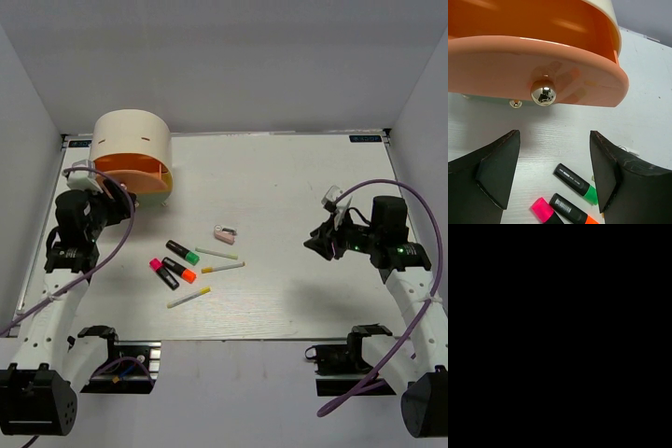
Q1. Distance from the end of the fingers to the orange drawer at x=522, y=65, please. Measure in inches. Roughly is fine. Tell me briefly.
A1. 2 in away.

